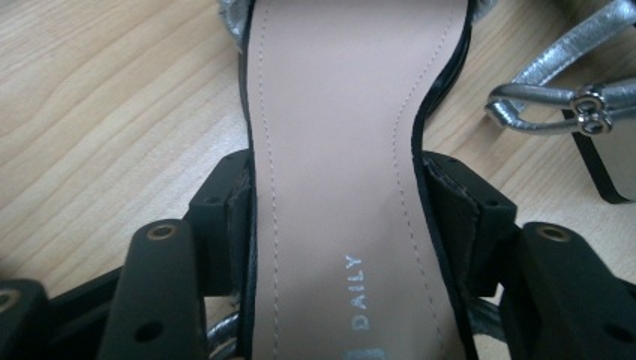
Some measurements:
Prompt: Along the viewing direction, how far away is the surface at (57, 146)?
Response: roughly 0.12 metres

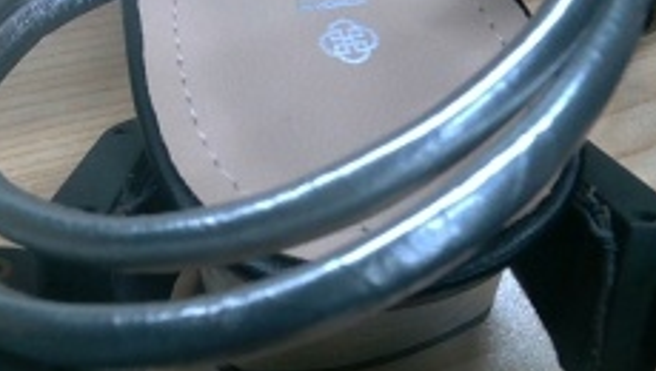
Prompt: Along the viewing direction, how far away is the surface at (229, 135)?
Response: roughly 0.06 metres

